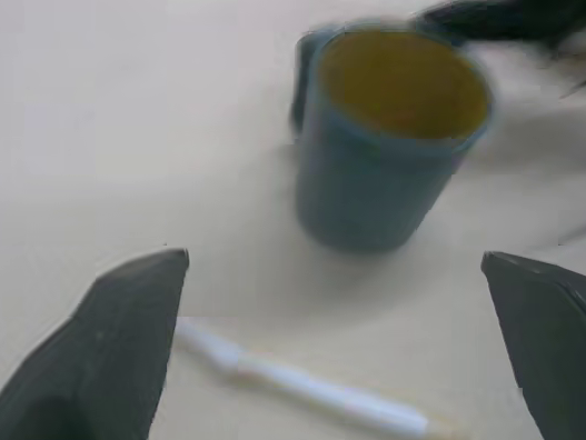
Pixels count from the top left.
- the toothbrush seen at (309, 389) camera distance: 6.7 inches
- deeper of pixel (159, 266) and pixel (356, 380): pixel (356, 380)
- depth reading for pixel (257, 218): 8.6 inches
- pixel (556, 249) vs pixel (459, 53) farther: pixel (556, 249)
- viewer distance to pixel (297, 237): 8.4 inches
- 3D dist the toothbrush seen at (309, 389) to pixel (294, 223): 3.2 inches
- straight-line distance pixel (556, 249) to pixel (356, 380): 5.1 inches
